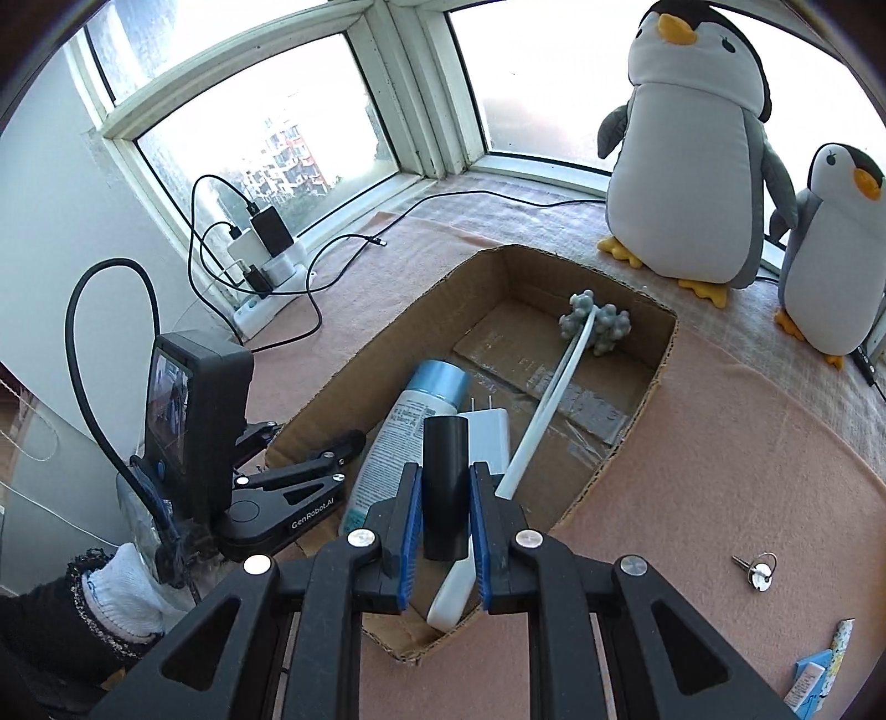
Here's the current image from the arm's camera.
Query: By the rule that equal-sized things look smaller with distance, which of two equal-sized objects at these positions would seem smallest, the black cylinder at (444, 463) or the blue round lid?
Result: the blue round lid
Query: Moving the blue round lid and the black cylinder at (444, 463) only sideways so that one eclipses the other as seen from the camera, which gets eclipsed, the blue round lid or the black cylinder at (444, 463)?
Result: the blue round lid
